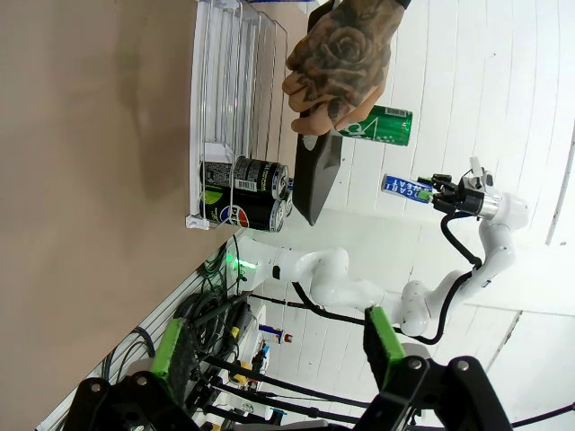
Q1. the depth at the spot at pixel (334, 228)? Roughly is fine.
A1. around 2.20 m

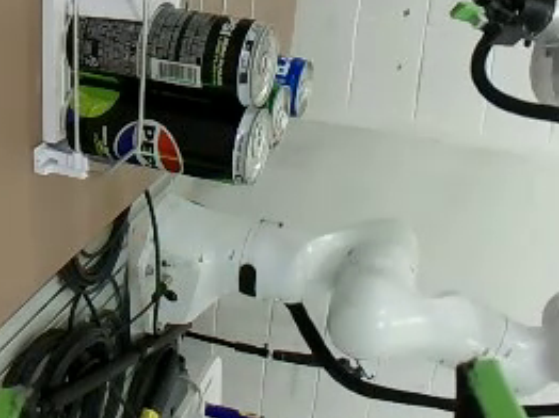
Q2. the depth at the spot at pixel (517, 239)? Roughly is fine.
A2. around 2.17 m

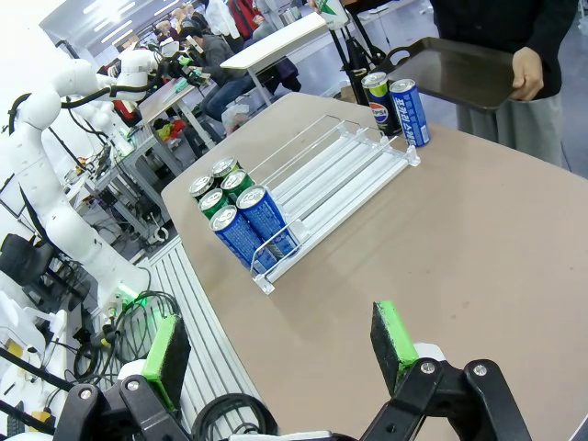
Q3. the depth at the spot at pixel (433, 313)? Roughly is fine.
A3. around 0.40 m

